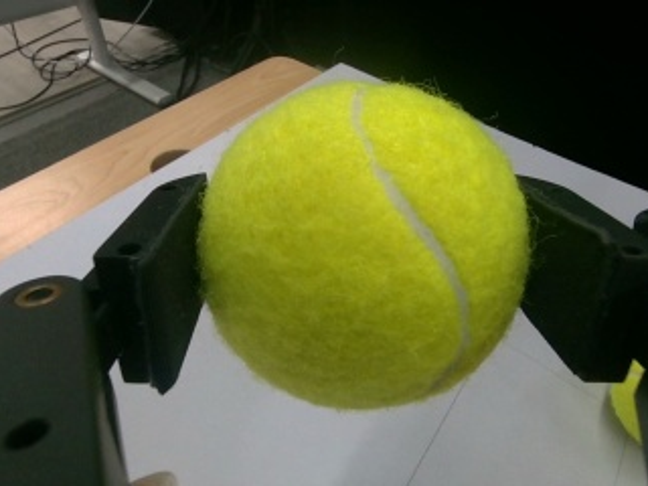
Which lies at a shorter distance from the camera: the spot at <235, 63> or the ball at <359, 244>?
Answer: The ball at <359, 244>.
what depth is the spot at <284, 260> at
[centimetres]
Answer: 7.8 centimetres.
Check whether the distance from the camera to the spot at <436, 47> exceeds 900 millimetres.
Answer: Yes.
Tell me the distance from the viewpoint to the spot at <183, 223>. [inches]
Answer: 3.6 inches.
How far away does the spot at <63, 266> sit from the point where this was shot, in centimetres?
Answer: 31.1 centimetres.
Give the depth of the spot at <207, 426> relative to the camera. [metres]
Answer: 0.245 metres.
